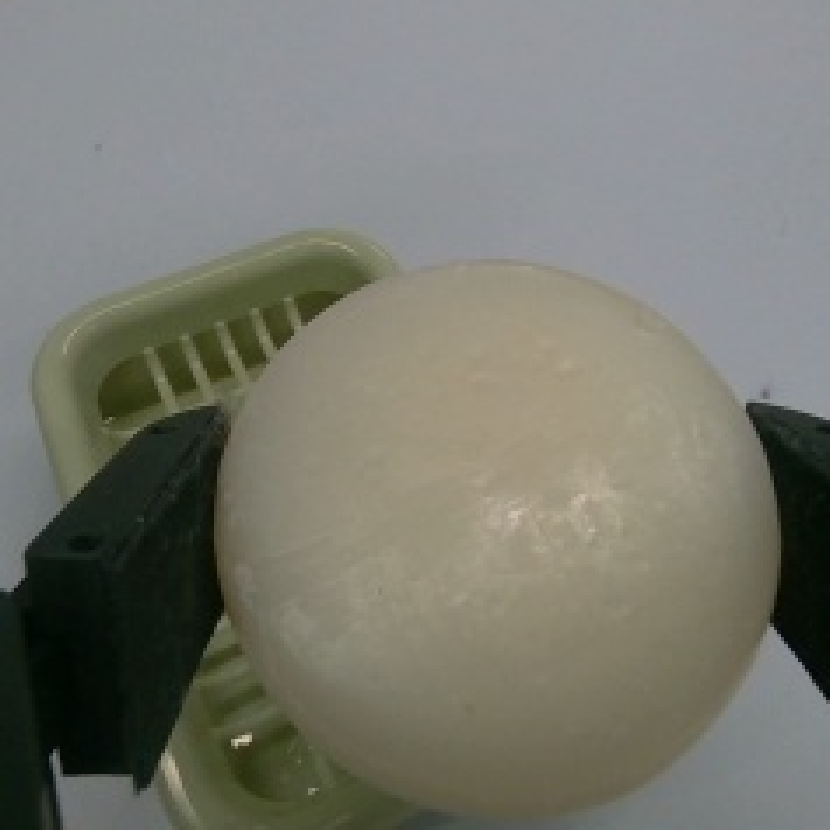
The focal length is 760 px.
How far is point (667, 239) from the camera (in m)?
0.231
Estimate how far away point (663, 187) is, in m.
0.241
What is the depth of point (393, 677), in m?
0.070
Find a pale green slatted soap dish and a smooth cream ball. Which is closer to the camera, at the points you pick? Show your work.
Pale green slatted soap dish: at (166, 348), depth ≈ 17.9 cm
Smooth cream ball: at (495, 506), depth ≈ 7.4 cm
Comparison: 7.4 < 17.9
Closer to the camera: smooth cream ball
